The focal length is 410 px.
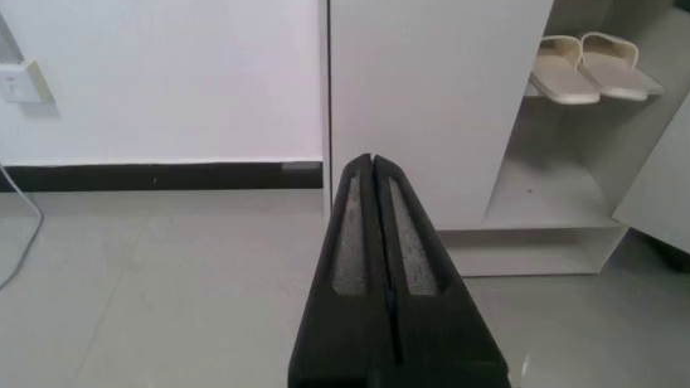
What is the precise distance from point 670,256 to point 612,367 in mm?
269

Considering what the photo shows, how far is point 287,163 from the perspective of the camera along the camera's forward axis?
0.762 metres

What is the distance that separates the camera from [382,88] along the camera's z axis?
0.430m

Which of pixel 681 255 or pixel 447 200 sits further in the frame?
pixel 681 255

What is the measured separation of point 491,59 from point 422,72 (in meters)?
0.071

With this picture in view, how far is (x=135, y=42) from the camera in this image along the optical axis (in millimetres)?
614

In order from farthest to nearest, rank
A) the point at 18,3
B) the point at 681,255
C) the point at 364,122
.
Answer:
the point at 681,255, the point at 18,3, the point at 364,122

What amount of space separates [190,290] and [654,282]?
0.738 metres

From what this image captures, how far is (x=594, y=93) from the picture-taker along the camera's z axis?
1.515 ft

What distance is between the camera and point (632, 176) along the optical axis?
1.795 feet

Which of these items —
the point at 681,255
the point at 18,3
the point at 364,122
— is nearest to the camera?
the point at 364,122

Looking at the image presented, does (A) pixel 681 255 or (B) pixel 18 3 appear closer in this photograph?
(B) pixel 18 3

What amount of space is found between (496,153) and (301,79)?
13.07 inches

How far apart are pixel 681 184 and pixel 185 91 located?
2.326 ft

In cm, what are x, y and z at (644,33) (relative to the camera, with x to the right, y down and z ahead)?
(38.3, -20.6, 52.8)

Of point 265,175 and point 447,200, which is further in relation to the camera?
point 265,175

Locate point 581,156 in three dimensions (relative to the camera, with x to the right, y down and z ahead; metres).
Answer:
(0.379, -0.060, 0.667)

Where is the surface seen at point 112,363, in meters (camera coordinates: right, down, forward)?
(-0.313, 0.228, 0.549)

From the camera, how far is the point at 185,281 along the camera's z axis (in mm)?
643

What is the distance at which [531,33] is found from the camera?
0.402 meters

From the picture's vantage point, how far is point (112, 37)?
60.8 centimetres

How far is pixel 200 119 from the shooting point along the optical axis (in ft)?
2.293

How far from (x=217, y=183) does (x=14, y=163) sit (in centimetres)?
36.3
